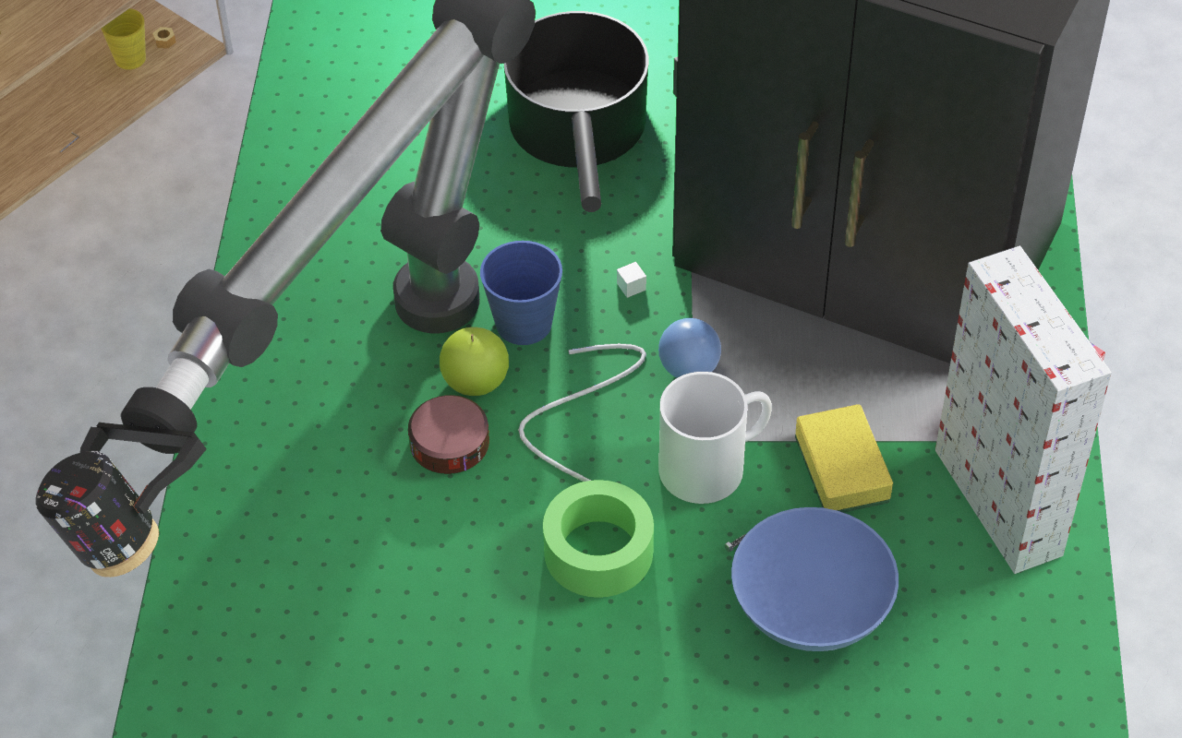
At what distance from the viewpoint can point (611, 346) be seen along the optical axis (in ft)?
8.264

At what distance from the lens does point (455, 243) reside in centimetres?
244.9

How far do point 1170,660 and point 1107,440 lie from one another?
36.5 centimetres

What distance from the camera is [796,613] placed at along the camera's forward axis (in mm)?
2297

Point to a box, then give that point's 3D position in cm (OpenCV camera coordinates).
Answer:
(1019, 408), at (41.0, 3.8, 218.5)

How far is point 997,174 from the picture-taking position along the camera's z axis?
2258 millimetres

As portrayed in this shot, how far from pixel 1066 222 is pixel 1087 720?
0.659 meters

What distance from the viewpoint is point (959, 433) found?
2.346 metres

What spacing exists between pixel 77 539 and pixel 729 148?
30.83 inches

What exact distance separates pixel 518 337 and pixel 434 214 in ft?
0.578

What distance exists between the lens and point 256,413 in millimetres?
2471

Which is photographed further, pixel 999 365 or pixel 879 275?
pixel 879 275

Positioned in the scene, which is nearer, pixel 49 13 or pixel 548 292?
pixel 548 292

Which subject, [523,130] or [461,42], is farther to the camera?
[523,130]

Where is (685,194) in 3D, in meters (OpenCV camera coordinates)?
(0.103, -0.191, 2.492)

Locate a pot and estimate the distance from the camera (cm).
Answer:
(587, 90), 277.3 cm

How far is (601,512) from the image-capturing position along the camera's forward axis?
2.363m

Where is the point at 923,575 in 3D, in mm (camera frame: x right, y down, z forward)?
(339, 210, 2330)

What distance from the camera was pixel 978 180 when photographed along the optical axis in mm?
2276
